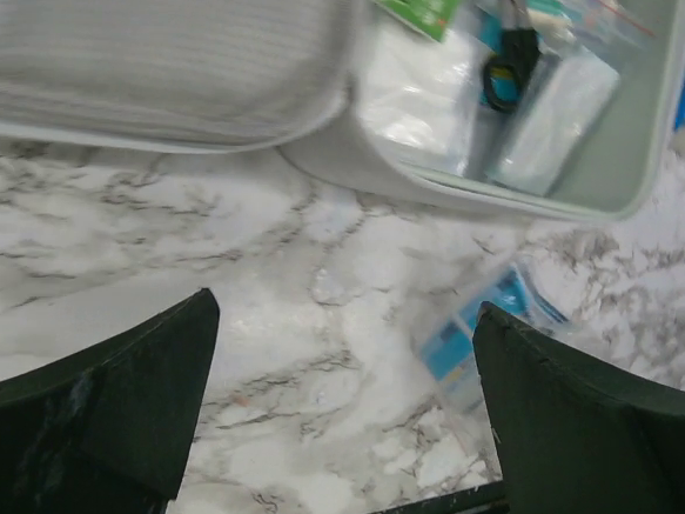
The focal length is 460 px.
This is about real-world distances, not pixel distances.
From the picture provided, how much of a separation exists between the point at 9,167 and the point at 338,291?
6.61 inches

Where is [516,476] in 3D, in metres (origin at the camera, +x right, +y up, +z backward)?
(0.041, -0.052, -0.106)

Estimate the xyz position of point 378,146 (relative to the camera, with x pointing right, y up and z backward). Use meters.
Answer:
(0.014, 0.042, -0.173)

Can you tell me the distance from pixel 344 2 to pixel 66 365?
0.415ft

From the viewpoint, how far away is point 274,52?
142 millimetres

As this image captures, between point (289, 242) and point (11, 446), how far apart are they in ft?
0.634

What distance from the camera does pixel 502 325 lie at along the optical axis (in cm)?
11.8

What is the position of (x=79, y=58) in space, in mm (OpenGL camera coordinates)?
(-79, 59, -139)

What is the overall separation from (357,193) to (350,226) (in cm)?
2.0

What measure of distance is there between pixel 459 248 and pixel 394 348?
3.23 inches

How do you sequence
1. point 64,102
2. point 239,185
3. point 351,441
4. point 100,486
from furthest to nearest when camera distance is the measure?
1. point 351,441
2. point 239,185
3. point 64,102
4. point 100,486

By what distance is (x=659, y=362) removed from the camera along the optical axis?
1.576 feet

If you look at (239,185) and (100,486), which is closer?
(100,486)

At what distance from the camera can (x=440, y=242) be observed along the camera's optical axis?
30.6 centimetres

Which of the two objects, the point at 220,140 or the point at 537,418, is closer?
the point at 537,418

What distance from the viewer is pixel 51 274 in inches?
8.03

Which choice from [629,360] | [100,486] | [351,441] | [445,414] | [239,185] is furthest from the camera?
[629,360]

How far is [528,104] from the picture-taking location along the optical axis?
0.854 feet

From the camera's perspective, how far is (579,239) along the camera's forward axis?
379mm

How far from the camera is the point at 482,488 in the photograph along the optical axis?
369 mm

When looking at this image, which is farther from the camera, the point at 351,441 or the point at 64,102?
the point at 351,441

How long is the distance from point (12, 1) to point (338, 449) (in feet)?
0.883

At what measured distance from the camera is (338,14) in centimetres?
14.4
